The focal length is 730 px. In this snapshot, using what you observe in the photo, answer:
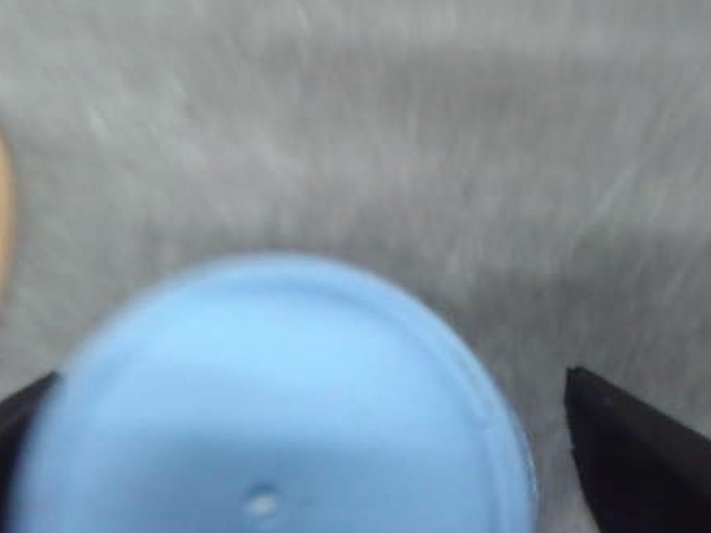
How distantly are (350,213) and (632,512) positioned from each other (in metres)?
0.115

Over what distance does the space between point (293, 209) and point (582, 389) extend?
0.347ft

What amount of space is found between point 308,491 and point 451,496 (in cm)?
1.5

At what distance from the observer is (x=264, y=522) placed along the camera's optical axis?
0.264ft

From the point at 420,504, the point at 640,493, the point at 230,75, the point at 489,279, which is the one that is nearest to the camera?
the point at 420,504

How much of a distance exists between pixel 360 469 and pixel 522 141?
0.143 meters

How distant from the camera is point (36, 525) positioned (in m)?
0.083

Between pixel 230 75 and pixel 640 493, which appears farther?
pixel 230 75

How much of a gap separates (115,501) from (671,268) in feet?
0.508

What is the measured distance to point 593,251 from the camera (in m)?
0.194

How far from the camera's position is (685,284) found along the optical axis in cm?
19.0

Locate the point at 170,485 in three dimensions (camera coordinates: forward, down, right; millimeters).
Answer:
(82, 24, -20)

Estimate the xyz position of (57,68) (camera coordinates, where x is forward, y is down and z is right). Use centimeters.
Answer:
(22.5, -6.3, -9.5)

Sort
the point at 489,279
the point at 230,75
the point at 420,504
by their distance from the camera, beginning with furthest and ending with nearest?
the point at 230,75
the point at 489,279
the point at 420,504

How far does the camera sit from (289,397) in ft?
0.273

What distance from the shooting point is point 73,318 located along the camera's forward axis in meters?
0.202

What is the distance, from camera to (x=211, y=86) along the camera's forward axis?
8.59 inches

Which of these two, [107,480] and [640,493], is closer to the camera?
[107,480]

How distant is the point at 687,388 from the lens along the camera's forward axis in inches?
7.22

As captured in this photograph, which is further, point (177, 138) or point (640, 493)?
point (177, 138)

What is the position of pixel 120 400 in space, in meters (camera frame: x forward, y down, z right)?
(0.085, 0.016, -0.027)

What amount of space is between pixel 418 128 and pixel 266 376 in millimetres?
138

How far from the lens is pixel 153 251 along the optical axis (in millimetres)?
205
